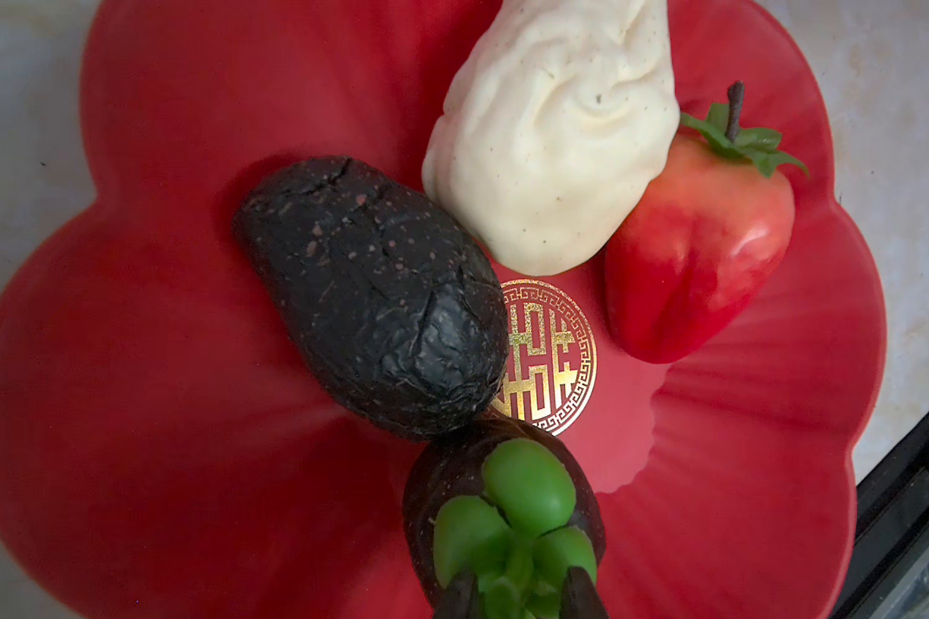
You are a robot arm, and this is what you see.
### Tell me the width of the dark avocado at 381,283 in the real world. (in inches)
Around 2.0 inches across.

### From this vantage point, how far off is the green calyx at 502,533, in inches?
3.8 inches, roughly.

